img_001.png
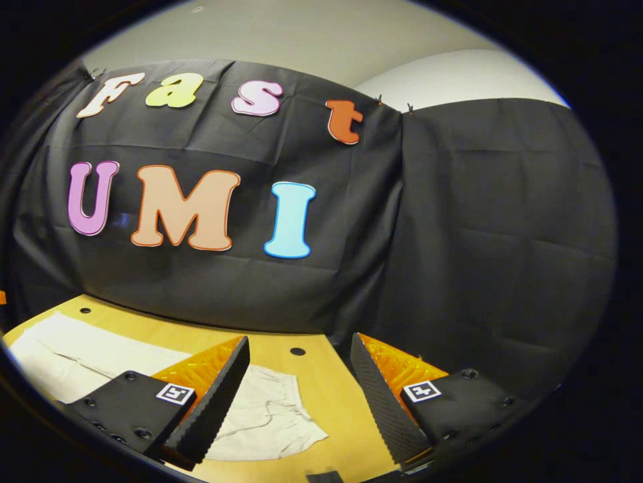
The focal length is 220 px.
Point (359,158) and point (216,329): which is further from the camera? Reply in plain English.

It would be point (359,158).

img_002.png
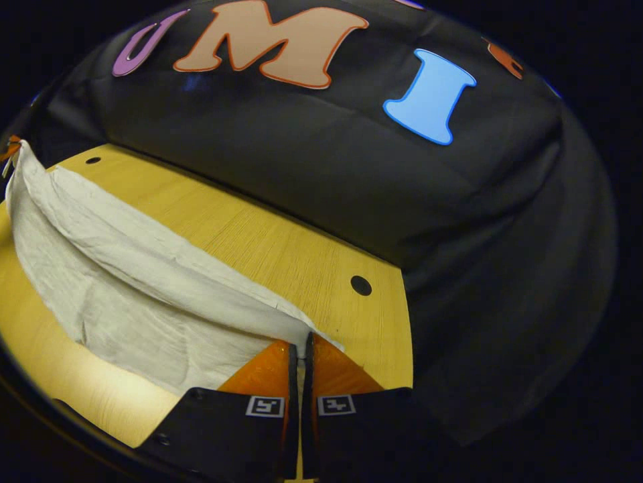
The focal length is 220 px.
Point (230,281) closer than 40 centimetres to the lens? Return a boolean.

True

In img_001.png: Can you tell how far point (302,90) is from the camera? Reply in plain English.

It's about 79.9 centimetres away.

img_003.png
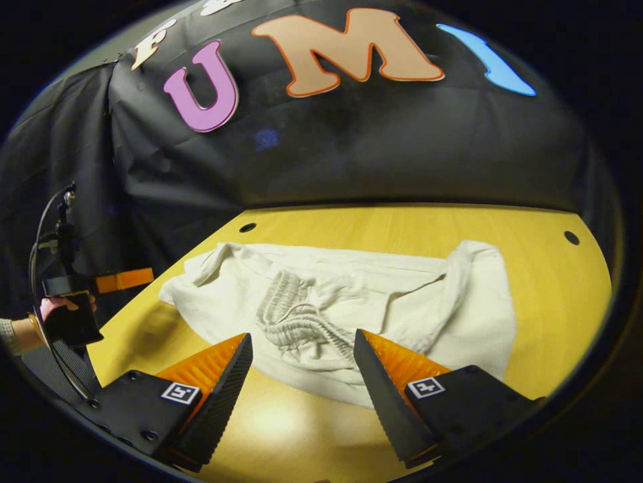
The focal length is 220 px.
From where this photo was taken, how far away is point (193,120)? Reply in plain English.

Maybe 41.3 centimetres.

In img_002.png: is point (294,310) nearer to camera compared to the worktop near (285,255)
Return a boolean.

True

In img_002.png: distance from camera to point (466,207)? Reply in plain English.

Estimated at 47.4 centimetres.

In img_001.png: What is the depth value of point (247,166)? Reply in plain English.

Close to 71.3 centimetres.

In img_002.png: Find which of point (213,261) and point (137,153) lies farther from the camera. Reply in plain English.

That would be point (137,153).

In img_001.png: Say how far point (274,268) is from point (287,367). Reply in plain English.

Roughly 40.4 centimetres in a straight line.

